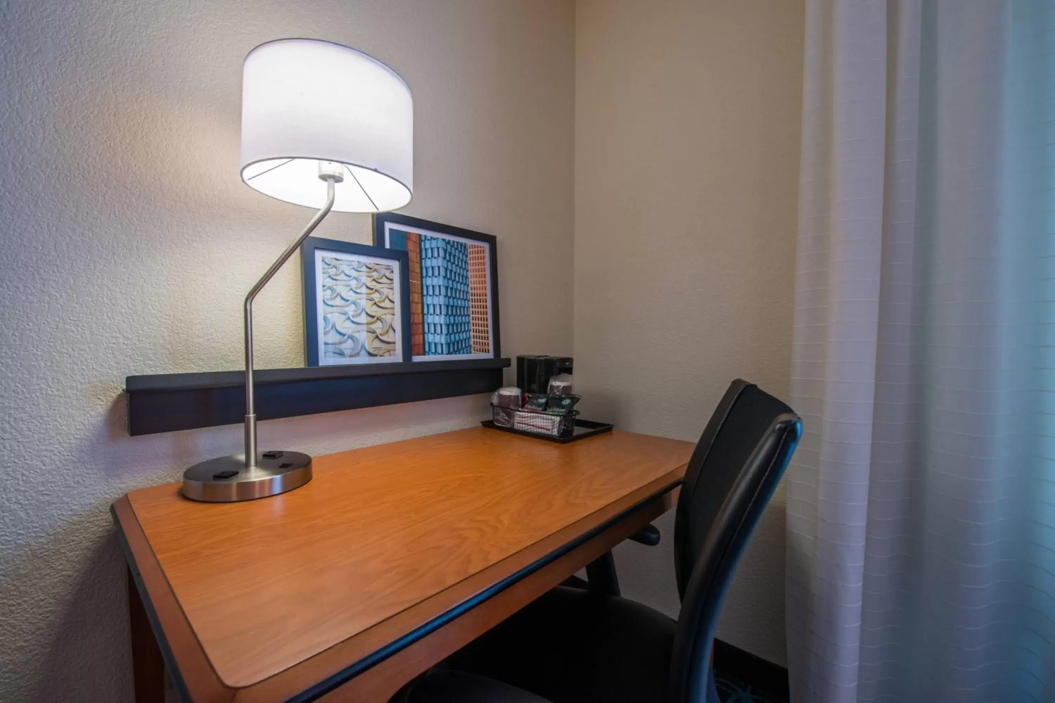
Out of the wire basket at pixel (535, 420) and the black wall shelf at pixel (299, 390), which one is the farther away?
Probably the wire basket.

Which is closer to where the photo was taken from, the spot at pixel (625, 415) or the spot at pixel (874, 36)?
It looks like the spot at pixel (874, 36) is nearer.

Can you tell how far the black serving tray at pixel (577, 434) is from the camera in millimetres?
The camera is 1153 mm from the black serving tray at pixel (577, 434).

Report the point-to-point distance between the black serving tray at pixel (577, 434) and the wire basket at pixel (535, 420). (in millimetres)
I'd say 97 mm.

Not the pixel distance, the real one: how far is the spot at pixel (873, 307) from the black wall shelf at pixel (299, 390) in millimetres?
Looks like 999 mm.

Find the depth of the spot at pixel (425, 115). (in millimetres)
1156 mm or so.

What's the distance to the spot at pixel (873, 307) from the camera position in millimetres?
About 884 mm from the camera.

